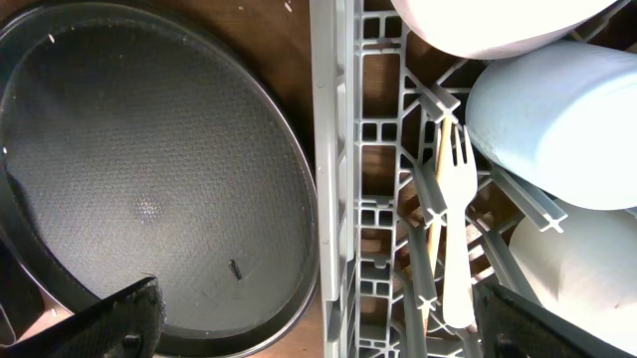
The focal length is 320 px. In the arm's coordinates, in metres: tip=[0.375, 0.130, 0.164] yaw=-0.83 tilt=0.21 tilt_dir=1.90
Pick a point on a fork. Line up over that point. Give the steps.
Fork: at (459, 180)
Going straight down, the gripper lands at: (351, 178)
Offset right in the picture ≈ 0.067 m
Offset up in the picture ≈ -0.006 m
Picture right, in the arm's axes = (cos(yaw), sin(yaw)) = (cos(-0.83), sin(-0.83)) = (0.675, -0.738)
Picture up, in the arm's axes = (-sin(yaw), cos(yaw)) = (0.738, 0.675)
Move = offset right × picture right + offset up × picture up = 0.067 × (0.675, -0.738) + (-0.006) × (0.738, 0.675) = (0.041, -0.053) m
Goal = tip + move = (0.375, 0.130) + (0.041, -0.053) = (0.416, 0.077) m
Distance to move = √(0.041² + (-0.053)²) = 0.067 m
Lined up before moving (within 0.02 m)? 0.067 ≥ 0.02, so no
